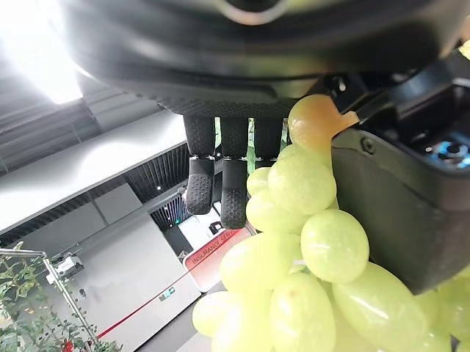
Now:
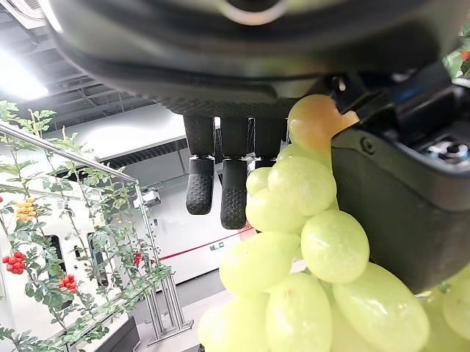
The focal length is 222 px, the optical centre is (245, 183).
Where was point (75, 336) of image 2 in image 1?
out of view
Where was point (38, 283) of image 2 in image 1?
out of view
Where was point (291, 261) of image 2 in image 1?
moved
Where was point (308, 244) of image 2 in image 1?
on the gripper
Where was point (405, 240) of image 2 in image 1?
on the gripper
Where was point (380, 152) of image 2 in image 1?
on the gripper
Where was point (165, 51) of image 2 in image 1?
on the gripper
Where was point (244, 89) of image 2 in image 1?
on the gripper
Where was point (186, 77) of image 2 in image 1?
on the gripper
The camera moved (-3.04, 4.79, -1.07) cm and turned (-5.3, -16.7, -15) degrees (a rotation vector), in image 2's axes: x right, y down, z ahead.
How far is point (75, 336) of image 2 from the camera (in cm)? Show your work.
In image 1: out of view, so can't triangulate
Depth by eye ~ 92.2 cm
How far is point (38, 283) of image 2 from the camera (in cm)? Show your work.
In image 1: out of view, so can't triangulate
Depth by eye ~ 100.5 cm
